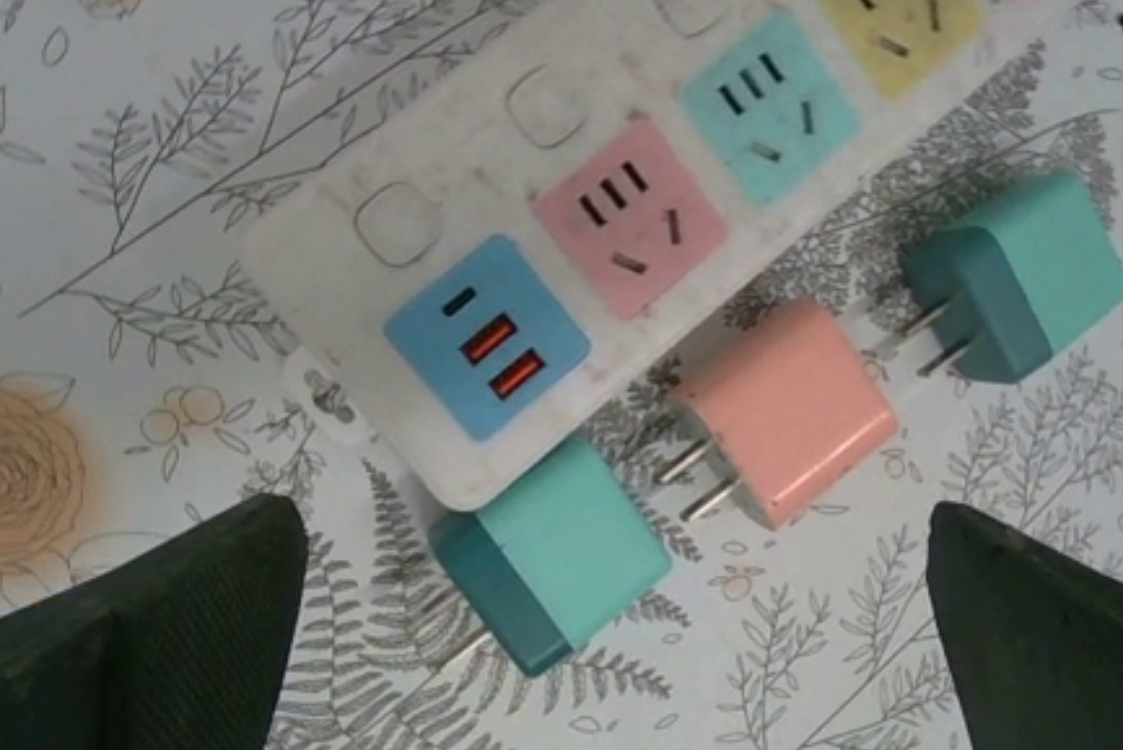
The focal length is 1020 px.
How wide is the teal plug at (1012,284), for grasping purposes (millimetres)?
About 50 mm.

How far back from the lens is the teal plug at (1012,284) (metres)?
About 0.259 m.

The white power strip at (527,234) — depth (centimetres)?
About 22.4 cm.

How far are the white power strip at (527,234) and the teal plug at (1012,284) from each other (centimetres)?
About 12.7 cm.

